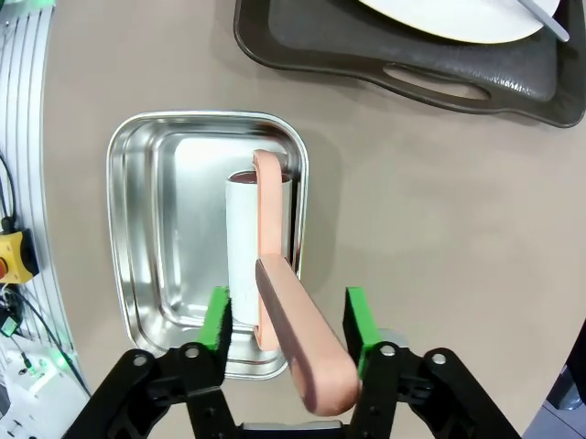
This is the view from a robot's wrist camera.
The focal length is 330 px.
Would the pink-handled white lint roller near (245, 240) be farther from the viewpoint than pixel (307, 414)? No.
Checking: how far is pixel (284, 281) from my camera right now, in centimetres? It's roughly 15.7 centimetres from the lens.
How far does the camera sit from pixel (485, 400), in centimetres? Somewhere near 7.5 centimetres.
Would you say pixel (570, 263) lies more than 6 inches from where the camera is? Yes.
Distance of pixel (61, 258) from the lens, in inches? It's about 10.5 inches away.
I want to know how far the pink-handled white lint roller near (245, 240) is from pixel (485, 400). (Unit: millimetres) Best guess: 163 millimetres.
